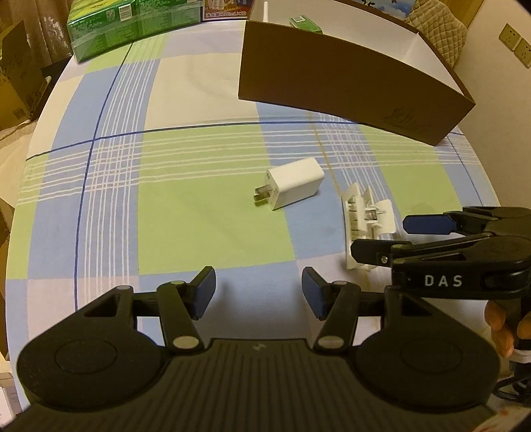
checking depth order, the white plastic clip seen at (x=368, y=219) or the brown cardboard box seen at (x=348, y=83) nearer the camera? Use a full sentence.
Of the white plastic clip seen at (x=368, y=219) and the brown cardboard box seen at (x=348, y=83), the lower depth value goes to the white plastic clip.
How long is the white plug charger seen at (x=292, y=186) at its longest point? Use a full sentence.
The span of the white plug charger seen at (x=292, y=186) along its longest direction is 2.6in.
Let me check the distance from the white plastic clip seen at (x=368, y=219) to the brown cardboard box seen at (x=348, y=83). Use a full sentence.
A straight line from the white plastic clip seen at (x=368, y=219) to the brown cardboard box seen at (x=348, y=83) would be 6.3in long.
